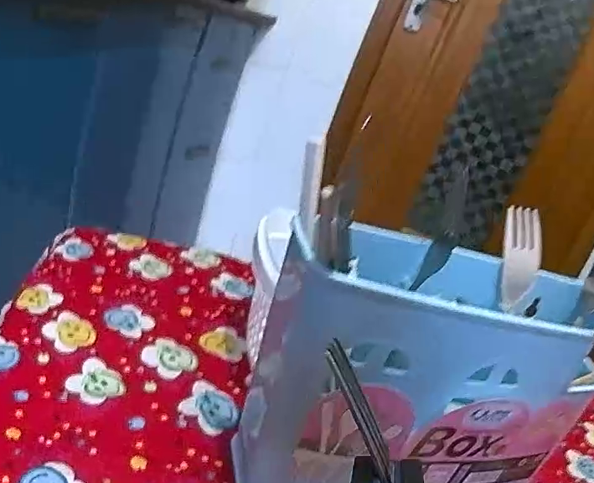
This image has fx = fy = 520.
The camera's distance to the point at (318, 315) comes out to 0.20 m.
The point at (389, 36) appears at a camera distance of 1.34 m.
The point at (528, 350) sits 0.21 m from the camera.
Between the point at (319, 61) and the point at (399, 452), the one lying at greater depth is the point at (319, 61).
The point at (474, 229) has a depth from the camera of 1.49 m.
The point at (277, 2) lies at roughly 1.39 m from the camera.
